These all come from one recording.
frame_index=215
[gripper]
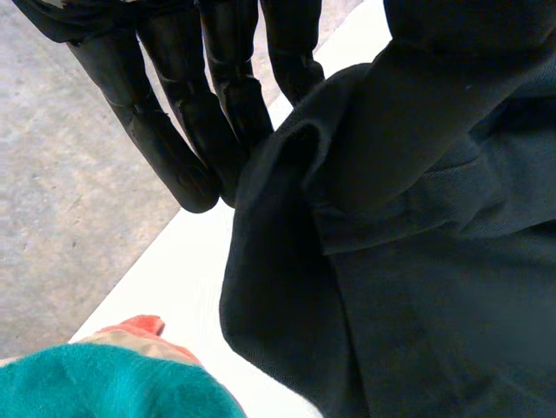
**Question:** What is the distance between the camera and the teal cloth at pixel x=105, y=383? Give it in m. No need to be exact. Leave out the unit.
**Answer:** 0.24

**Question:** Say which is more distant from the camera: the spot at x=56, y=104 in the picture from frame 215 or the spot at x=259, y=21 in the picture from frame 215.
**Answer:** spot at x=259, y=21 in the picture from frame 215

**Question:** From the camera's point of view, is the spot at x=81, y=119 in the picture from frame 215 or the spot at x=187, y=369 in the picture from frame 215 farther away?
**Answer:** spot at x=81, y=119 in the picture from frame 215

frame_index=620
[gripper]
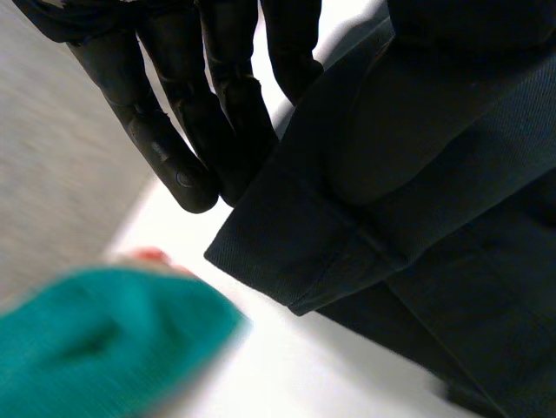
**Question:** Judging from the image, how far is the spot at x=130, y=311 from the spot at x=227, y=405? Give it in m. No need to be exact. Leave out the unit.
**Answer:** 0.11

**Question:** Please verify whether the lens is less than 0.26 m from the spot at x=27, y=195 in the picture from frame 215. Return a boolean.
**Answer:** False

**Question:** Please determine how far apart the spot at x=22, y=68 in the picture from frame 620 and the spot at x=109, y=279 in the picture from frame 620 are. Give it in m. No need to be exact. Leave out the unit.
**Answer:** 0.45

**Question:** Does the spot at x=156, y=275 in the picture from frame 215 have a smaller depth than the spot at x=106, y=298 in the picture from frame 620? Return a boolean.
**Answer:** False

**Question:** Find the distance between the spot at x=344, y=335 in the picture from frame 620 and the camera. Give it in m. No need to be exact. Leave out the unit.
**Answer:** 0.24

